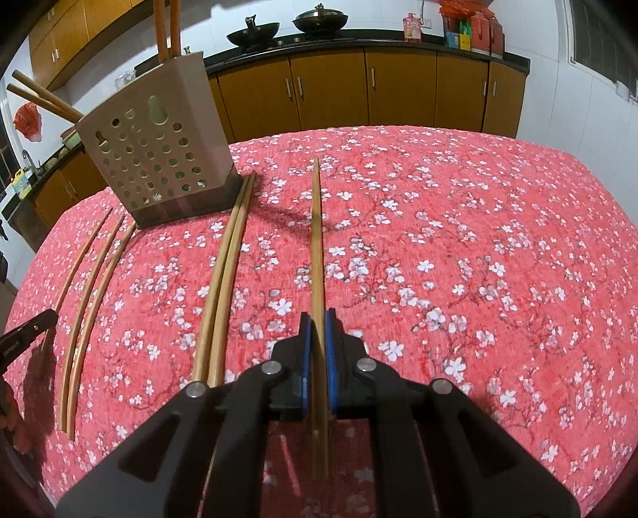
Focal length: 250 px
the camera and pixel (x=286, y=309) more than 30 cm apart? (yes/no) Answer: no
